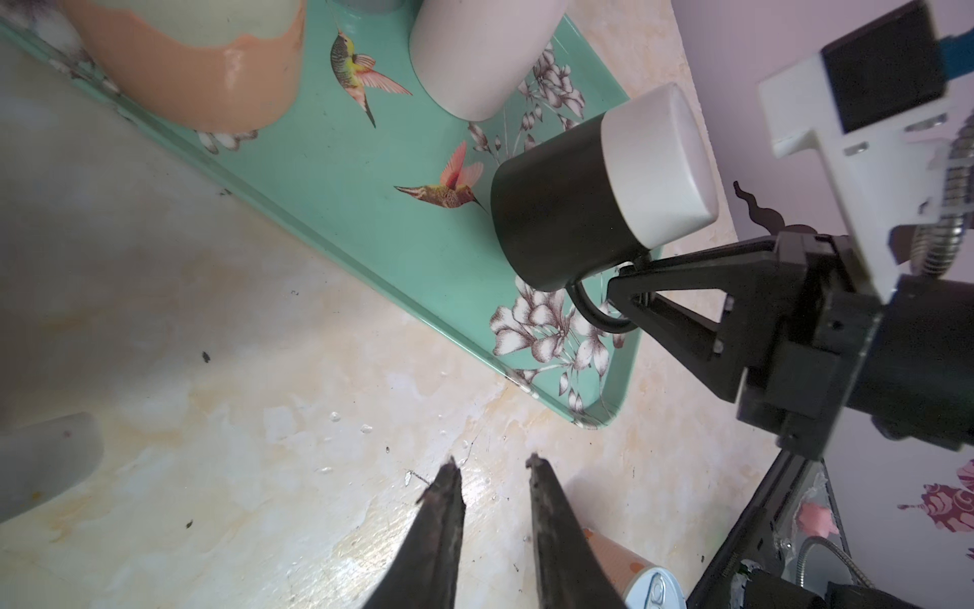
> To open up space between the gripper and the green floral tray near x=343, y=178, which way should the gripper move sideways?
right
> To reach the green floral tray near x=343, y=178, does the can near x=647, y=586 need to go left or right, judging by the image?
left
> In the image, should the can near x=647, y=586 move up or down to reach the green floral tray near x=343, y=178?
up
